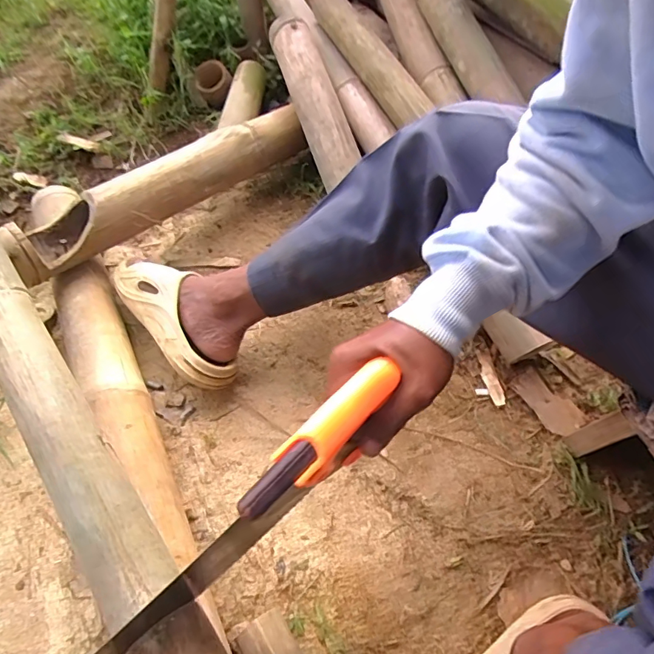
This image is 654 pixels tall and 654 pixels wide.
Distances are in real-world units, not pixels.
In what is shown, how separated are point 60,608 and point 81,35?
3.789 ft

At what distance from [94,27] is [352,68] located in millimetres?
647

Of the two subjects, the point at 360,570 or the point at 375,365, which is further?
the point at 360,570

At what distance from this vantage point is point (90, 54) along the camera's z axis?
103.0 cm

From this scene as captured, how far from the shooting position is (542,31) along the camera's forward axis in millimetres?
721

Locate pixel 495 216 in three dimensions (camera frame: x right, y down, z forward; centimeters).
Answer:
(12.4, -8.1, 35.2)

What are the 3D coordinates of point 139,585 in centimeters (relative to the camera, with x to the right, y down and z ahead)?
(-14.8, 20.4, 36.0)

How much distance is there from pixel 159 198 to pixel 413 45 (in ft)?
1.67

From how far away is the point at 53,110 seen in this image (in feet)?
3.24

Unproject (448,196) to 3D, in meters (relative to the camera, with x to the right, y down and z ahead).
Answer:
(0.121, -0.130, 0.475)

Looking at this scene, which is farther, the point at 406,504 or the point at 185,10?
the point at 185,10

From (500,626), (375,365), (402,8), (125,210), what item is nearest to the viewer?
(375,365)

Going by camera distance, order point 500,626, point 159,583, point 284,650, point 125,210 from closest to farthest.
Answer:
point 159,583, point 284,650, point 500,626, point 125,210

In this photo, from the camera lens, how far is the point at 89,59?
1027mm

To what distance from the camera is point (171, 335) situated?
0.61 meters

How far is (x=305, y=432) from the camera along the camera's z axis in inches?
12.70

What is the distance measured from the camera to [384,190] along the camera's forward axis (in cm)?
53.1

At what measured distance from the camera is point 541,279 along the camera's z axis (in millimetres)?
349

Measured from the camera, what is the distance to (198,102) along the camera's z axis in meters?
1.04

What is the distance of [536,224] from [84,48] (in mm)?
1124

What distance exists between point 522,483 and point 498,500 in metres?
0.04

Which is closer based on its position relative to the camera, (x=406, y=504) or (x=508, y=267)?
(x=508, y=267)

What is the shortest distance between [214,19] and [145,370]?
83.0 cm
